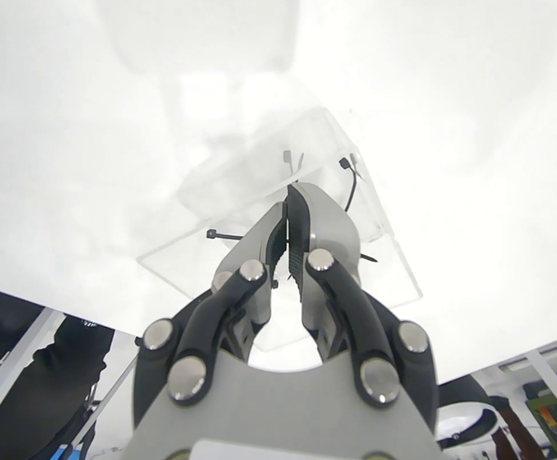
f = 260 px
Which sits further from the lens, pixel (259,114) or pixel (532,424)?
a) pixel (259,114) b) pixel (532,424)
Answer:
b
How much distance lies between pixel (339,243) and pixel (295,14), point to point?
a) 42 mm b) 373 mm c) 180 mm d) 87 mm
Answer:
d
What distance separates pixel (98,189) from the camera?
a) 238 mm b) 75 mm c) 134 mm d) 424 mm
Answer:
c
